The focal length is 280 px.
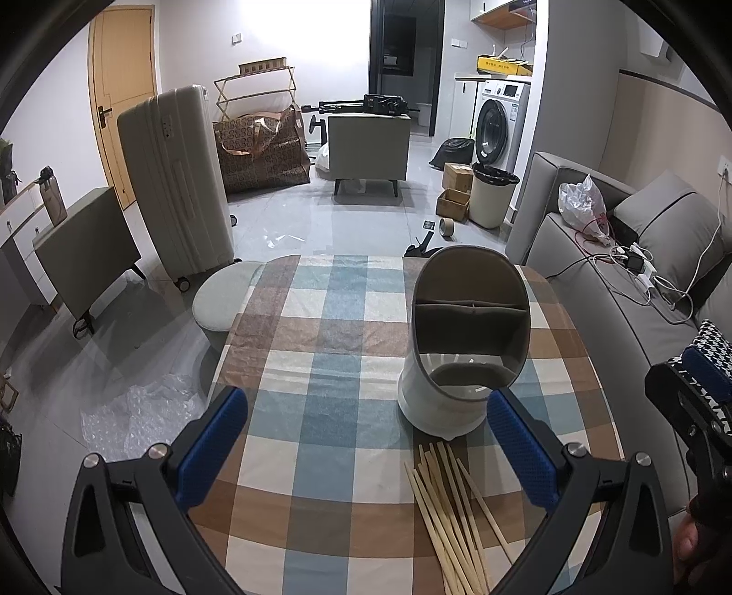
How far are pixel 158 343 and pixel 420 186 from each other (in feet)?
5.474

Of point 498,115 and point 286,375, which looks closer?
point 286,375

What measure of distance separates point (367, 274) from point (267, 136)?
143.5 centimetres

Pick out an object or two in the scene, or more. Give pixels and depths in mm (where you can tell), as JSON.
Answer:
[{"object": "grey sofa", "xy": [617, 320]}, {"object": "round stool", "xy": [220, 298], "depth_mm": 670}, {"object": "checked tablecloth", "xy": [320, 347], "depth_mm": 378}, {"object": "white utensil holder", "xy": [446, 389]}, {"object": "bin", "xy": [493, 194], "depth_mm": 1177}, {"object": "suitcase", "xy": [179, 183], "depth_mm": 676}]

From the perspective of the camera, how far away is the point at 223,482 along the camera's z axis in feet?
0.793

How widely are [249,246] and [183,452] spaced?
1251 millimetres

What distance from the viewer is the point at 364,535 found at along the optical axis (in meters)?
0.216

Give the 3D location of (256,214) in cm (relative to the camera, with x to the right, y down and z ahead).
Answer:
(-58.8, -52.4, 137.1)

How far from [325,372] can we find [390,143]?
1351mm

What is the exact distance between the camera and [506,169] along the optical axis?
1324mm

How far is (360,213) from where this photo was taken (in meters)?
1.380

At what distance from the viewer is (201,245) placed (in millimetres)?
866

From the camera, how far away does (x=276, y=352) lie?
0.369m

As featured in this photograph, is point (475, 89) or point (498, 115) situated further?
point (475, 89)

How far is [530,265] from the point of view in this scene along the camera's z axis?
0.901m

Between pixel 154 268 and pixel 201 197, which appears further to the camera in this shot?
pixel 154 268

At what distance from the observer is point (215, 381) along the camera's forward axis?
33.3 centimetres

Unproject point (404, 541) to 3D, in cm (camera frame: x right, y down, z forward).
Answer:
(3.9, 22.9, 21.1)
